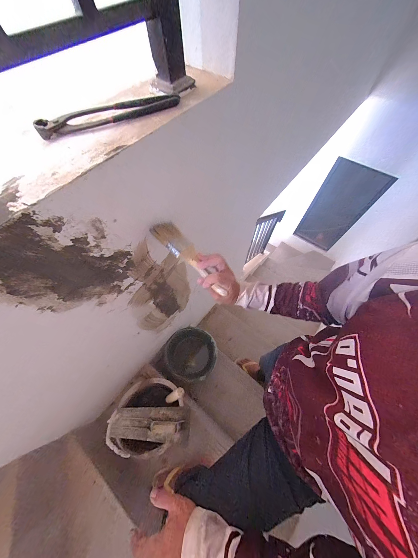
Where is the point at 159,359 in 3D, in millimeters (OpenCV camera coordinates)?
(-271, 442, 1024)

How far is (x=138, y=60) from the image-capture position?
31.3 centimetres

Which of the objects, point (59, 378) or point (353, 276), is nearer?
point (353, 276)

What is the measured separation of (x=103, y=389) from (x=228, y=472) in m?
0.664

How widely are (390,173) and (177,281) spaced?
257.5 cm

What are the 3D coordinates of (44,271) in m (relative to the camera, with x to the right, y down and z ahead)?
(-0.247, -0.012, 0.278)

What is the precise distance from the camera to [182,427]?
26.56 inches

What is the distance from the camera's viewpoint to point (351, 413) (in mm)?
222

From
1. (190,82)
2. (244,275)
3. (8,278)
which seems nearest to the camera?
(8,278)

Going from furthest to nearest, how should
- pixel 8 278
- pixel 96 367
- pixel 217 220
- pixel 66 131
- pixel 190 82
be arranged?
pixel 217 220, pixel 96 367, pixel 190 82, pixel 66 131, pixel 8 278

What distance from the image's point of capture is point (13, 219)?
21.5 cm

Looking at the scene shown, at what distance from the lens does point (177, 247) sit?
387 millimetres

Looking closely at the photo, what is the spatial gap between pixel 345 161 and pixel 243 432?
260.7 cm

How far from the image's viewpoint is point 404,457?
15.8 cm

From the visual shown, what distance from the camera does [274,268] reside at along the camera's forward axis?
2173 mm

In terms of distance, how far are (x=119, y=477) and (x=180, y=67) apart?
114.1 centimetres

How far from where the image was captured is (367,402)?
202 mm

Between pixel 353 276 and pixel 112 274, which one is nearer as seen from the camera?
pixel 353 276

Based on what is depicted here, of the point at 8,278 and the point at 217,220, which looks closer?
the point at 8,278

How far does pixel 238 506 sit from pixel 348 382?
0.389 meters

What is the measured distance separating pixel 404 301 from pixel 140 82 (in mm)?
531

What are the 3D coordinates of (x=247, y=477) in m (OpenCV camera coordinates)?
(0.088, 0.458, 0.429)

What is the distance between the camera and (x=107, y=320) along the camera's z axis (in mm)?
905
